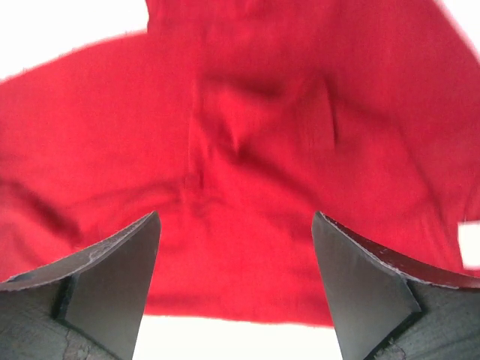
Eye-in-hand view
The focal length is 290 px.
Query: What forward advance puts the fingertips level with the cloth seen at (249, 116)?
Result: Roughly 13 cm ahead of the tips.
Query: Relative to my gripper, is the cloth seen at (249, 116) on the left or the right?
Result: Right!
